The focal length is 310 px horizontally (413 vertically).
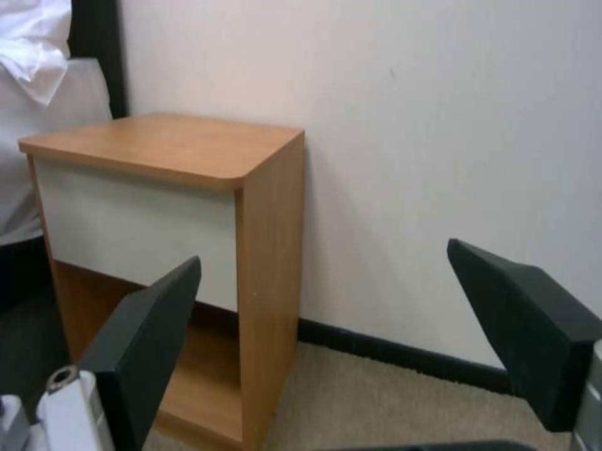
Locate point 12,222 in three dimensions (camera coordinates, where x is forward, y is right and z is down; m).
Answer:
(0.524, -0.504, -0.005)

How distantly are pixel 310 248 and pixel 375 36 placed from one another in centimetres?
38.8

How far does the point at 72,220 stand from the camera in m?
0.50

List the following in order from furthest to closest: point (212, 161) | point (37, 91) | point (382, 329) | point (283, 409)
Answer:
point (382, 329) → point (283, 409) → point (37, 91) → point (212, 161)

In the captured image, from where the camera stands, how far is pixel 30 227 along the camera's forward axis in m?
0.55

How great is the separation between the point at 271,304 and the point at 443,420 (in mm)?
447

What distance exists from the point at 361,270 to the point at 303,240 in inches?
6.04

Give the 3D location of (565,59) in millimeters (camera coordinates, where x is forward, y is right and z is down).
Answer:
(537, 468, -223)

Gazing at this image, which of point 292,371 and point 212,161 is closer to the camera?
point 212,161

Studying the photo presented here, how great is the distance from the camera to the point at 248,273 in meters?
0.45

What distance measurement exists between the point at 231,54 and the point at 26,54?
0.37 metres

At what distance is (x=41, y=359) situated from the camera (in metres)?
0.66

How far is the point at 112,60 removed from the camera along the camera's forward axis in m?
0.73

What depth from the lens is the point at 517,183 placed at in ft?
2.00

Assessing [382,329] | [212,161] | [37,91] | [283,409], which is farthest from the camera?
[382,329]

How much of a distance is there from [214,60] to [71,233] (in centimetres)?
40.0

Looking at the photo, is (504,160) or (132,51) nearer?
(504,160)

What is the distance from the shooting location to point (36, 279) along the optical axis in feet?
1.98

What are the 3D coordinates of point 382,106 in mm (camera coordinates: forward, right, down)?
(636, 167, -189)

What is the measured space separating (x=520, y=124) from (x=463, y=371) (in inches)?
17.72

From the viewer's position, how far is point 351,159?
682mm

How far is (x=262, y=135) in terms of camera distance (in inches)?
23.80

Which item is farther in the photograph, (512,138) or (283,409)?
(283,409)
